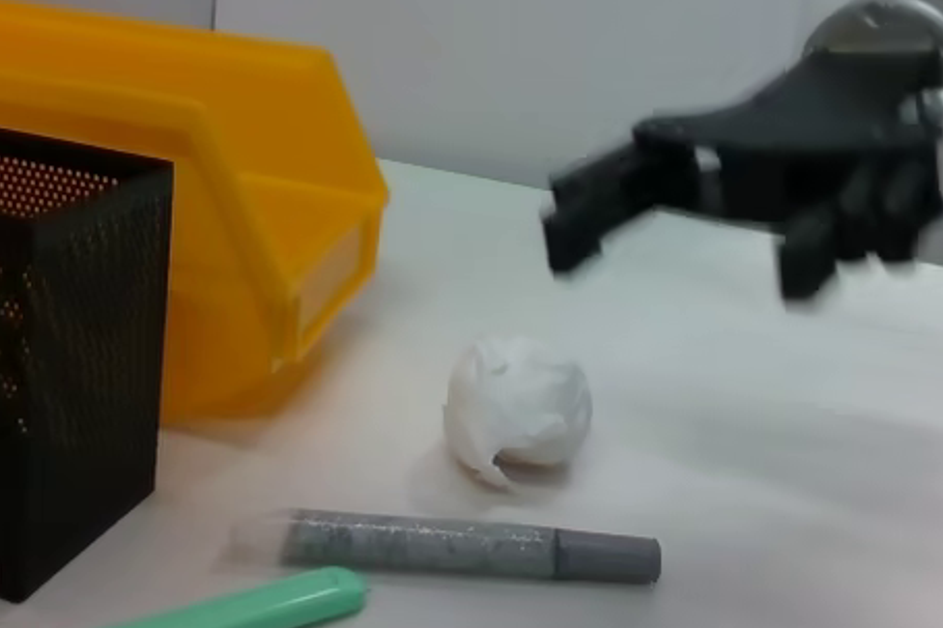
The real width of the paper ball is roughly 0.05 m.
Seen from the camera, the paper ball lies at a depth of 0.43 m.
